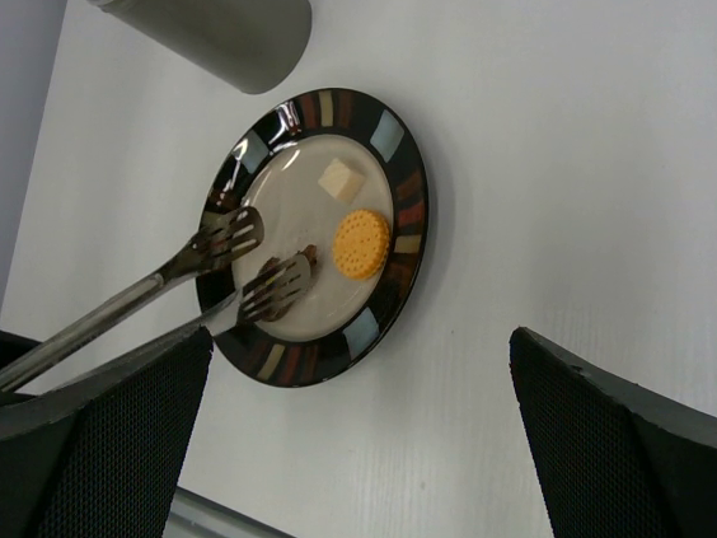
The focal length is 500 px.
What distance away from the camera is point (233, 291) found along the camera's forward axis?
1.343ft

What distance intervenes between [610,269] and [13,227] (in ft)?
2.820

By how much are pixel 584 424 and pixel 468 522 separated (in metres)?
0.216

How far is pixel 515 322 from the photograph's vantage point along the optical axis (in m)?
0.286

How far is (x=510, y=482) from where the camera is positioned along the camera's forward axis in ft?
0.896

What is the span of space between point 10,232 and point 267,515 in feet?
2.218

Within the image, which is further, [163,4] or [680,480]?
[163,4]

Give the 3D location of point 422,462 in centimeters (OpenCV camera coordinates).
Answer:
(4.0, 11.9, 30.6)

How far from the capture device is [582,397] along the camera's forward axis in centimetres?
10.1

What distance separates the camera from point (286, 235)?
394 millimetres

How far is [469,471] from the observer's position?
0.943 ft

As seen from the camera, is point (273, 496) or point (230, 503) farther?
point (230, 503)

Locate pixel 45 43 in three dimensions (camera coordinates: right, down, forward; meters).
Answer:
(-0.518, -0.372, 0.822)

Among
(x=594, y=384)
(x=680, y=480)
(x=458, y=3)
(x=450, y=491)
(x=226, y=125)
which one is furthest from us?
(x=226, y=125)

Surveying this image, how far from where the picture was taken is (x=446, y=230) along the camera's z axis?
0.323m

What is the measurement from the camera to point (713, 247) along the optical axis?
9.30 inches

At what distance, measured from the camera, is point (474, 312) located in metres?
0.302

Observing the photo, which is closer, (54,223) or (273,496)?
(273,496)

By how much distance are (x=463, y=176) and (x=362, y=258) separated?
85mm

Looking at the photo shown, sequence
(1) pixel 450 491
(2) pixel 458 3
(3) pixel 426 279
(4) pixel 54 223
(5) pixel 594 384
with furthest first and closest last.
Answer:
(4) pixel 54 223 → (2) pixel 458 3 → (3) pixel 426 279 → (1) pixel 450 491 → (5) pixel 594 384

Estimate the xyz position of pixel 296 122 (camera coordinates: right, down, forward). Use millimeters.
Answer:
(-49, -116, 396)

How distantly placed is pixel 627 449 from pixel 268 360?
1.004ft

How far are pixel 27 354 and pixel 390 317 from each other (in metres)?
0.222
